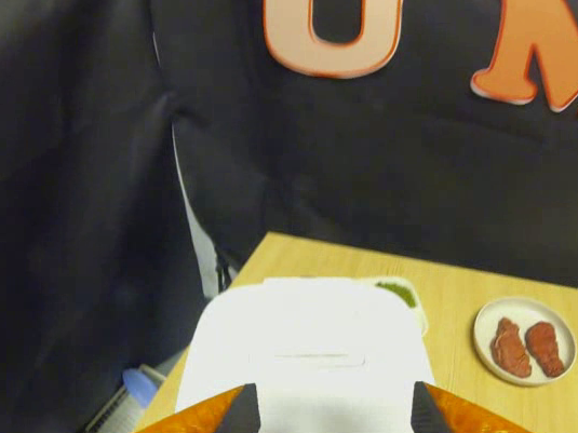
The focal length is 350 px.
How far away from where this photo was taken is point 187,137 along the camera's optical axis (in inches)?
34.04

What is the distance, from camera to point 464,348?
1.506 feet

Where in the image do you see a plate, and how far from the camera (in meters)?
[524, 354], 0.408 meters

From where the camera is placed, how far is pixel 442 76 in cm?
52.2

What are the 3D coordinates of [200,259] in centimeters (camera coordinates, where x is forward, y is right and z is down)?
(113.0, -30.1, 15.8)

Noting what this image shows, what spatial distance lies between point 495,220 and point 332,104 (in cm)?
43.2

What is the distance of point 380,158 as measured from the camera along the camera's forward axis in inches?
26.74

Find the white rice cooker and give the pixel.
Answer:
[313, 369]

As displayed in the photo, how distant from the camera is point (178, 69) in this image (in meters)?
0.748

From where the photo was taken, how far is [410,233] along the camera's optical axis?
745mm

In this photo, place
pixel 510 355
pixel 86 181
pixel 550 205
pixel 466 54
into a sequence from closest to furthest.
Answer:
1. pixel 510 355
2. pixel 466 54
3. pixel 550 205
4. pixel 86 181

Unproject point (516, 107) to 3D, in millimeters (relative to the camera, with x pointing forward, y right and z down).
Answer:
(485, 386, -234)

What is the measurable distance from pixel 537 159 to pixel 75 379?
1158mm

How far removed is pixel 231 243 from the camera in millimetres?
1071

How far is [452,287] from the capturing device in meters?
0.596

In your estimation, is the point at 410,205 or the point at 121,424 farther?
the point at 121,424

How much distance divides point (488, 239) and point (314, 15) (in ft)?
2.079

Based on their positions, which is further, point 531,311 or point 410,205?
point 410,205

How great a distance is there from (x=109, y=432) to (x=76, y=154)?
0.930m
